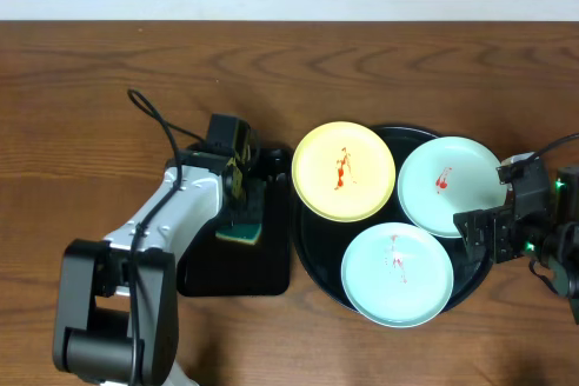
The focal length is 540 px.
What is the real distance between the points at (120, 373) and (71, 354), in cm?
4.6
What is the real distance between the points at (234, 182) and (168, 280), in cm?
22.9
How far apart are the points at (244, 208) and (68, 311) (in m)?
0.378
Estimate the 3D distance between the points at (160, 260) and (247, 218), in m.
0.365
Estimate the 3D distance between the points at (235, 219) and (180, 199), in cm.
26.0
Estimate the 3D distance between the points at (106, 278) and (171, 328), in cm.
7.6
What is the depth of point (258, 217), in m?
0.825
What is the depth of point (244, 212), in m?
0.827
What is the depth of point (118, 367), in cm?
46.3
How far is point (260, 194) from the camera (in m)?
0.831
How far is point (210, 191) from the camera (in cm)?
61.2
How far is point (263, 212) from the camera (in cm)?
82.6
